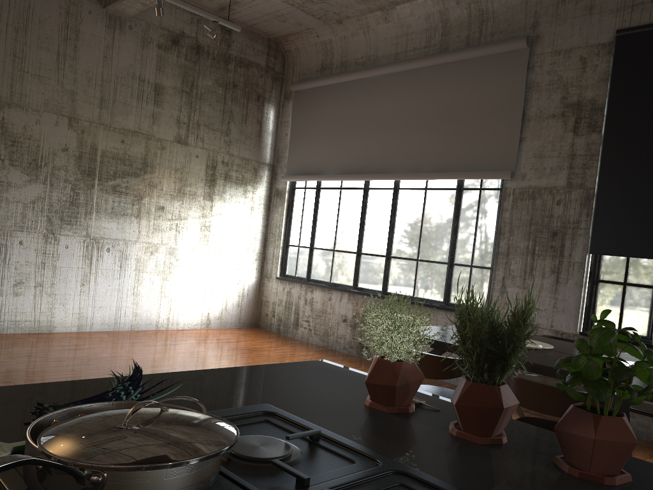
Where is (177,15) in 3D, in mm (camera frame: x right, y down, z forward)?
(-2340, -3890, 8884)

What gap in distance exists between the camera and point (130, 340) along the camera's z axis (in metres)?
8.09

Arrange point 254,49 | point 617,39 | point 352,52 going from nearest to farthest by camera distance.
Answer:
point 617,39
point 352,52
point 254,49

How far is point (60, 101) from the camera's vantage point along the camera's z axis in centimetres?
781

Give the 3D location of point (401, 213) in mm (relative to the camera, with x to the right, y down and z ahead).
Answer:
(1123, -746, 8471)

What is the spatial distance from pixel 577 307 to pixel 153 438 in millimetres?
6525

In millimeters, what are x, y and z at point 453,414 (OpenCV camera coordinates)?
(307, 366, 1369)

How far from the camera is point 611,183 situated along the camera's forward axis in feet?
20.6

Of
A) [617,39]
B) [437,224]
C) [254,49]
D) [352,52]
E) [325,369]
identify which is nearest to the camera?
[325,369]

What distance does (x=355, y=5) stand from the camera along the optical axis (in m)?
8.43

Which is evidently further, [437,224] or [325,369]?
[437,224]

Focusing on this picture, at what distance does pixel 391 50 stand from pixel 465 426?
27.3 feet

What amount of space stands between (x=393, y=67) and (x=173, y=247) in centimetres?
446

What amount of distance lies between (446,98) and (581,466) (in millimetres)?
7389

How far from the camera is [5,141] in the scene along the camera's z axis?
24.2 feet

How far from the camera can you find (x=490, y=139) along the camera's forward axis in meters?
7.33

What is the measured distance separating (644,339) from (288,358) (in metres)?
4.44

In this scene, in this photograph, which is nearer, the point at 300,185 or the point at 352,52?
the point at 352,52

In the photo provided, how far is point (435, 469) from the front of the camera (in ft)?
3.27

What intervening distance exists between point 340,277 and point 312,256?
2.54 ft

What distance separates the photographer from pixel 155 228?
8.97 meters

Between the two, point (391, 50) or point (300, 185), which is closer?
point (391, 50)

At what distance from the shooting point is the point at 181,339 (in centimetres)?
861
